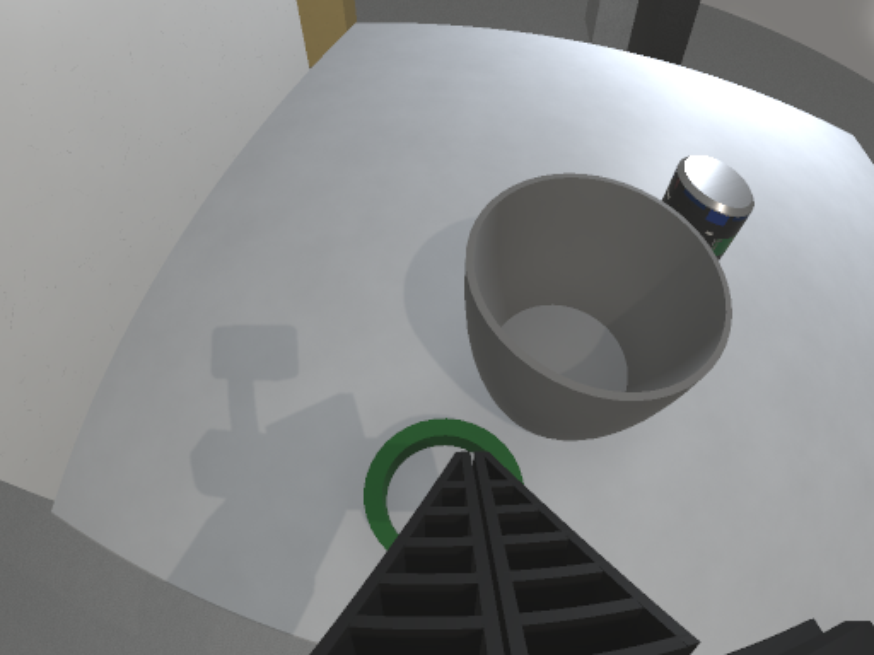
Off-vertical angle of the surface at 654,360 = 13 degrees
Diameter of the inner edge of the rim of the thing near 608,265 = 5.7 inches
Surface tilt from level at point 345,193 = 0 degrees
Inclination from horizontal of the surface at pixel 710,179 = 0 degrees
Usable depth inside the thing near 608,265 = 4.7 inches
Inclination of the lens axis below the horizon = 59 degrees
